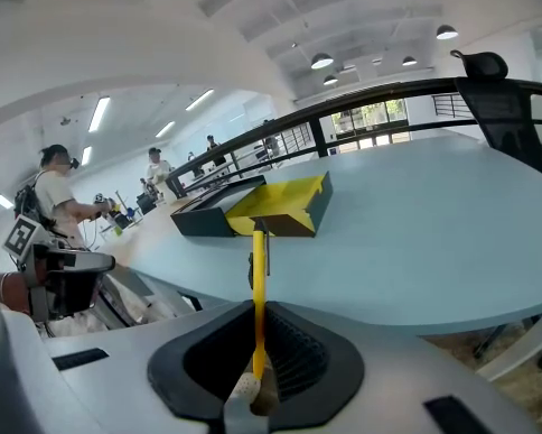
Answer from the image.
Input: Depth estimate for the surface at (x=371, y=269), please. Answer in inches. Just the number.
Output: 7.4
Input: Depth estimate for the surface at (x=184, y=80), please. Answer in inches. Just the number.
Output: 70.3
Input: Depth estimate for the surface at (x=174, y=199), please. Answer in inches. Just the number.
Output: 51.9
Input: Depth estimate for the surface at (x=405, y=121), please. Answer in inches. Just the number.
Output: 212.3
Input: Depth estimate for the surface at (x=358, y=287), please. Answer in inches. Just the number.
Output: 6.9
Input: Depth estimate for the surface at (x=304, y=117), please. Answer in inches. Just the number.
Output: 33.3
